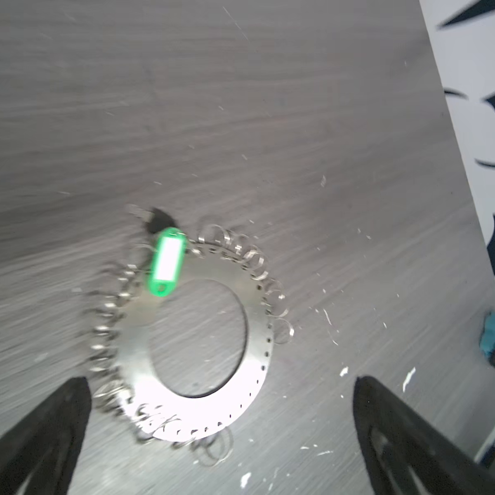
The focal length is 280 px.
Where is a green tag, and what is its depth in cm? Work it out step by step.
Location: (171, 248)
Opposite edges: (158, 296), (176, 228)
Apparent span = sqrt((176 - 158)^2 + (296 - 228)^2) = 70 px
Actual span ≈ 5.0 cm
Depth = focal length * actual span / apparent span = 280 * 5.0 / 70 = 20.0 cm
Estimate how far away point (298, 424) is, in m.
0.26
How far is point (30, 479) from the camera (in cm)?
7.6
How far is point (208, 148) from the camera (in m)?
0.25
